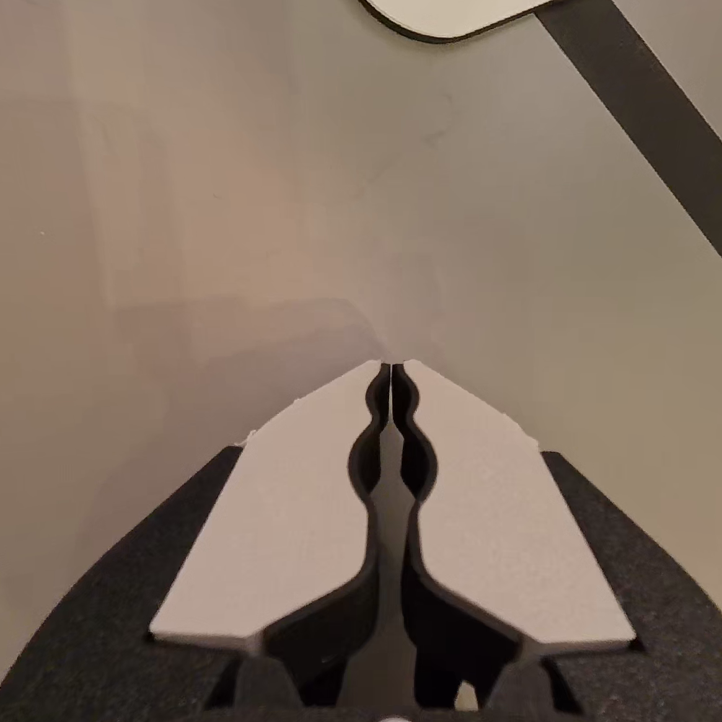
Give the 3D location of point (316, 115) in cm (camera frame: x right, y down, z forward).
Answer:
(-1.5, -8.3, 18.4)

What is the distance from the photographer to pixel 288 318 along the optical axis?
0.512 ft

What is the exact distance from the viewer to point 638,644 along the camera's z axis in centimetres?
5.8

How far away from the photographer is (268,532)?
76 millimetres

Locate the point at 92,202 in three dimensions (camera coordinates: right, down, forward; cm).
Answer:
(-7.7, -4.4, 15.5)

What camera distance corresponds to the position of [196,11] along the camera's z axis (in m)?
0.187

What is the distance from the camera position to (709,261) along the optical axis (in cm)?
20.3

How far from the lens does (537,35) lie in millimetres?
223

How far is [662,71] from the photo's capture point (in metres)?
0.235

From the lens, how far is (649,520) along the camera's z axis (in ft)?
0.518

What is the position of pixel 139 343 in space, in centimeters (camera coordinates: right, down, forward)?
(-6.1, -0.3, 14.4)

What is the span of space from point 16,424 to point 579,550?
134mm

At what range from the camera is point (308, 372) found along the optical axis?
152 millimetres
